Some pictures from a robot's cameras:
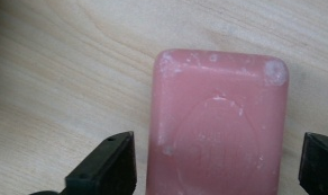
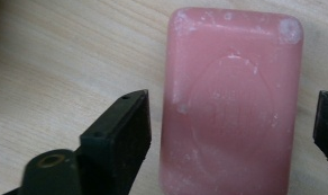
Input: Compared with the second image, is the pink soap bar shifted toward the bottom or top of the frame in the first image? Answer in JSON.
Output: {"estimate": "bottom"}
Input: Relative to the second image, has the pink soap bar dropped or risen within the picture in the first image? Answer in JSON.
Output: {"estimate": "dropped"}
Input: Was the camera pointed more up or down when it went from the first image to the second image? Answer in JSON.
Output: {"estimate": "down"}
